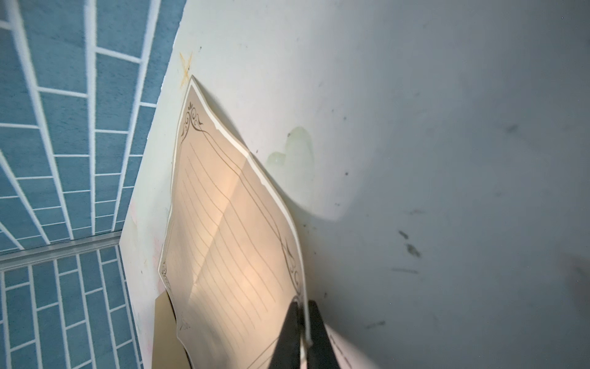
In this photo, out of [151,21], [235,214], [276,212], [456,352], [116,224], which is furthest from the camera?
[116,224]

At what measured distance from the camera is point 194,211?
177 mm

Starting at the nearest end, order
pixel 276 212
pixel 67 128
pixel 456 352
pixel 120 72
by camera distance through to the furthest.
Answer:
pixel 456 352 → pixel 276 212 → pixel 120 72 → pixel 67 128

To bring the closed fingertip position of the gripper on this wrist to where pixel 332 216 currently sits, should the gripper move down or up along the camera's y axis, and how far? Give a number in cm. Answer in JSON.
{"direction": "up", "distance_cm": 4.1}

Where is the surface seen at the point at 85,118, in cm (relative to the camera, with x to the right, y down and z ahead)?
(-26.5, -8.6, 25.6)

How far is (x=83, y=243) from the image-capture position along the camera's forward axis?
0.577 metres

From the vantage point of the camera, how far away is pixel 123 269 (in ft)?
2.065

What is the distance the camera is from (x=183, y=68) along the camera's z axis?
0.170m

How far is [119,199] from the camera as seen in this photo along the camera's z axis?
1.538 feet

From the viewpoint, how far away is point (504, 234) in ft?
0.172

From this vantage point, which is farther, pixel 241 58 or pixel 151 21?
pixel 151 21

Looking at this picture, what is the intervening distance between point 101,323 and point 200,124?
2.370ft

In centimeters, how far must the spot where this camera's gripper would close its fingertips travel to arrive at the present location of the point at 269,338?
4.9

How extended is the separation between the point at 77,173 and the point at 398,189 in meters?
0.481

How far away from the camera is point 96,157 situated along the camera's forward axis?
32.2cm

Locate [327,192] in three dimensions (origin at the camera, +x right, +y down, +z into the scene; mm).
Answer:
(11, 0, 88)

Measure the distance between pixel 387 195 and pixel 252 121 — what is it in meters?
0.082

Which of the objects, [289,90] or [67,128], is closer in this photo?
[289,90]

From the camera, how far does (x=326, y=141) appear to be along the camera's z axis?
0.279ft

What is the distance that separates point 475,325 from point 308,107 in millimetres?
89

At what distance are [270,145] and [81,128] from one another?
0.314m

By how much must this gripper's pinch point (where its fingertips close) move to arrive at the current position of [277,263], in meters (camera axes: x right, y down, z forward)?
(-0.011, -0.015, 0.018)

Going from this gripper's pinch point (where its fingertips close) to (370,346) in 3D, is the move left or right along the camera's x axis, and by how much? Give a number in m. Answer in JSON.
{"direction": "right", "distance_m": 0.029}

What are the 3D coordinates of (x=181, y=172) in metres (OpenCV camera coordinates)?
(-0.108, -0.018, 0.189)

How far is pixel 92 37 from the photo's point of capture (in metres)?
0.187

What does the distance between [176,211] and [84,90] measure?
164 mm
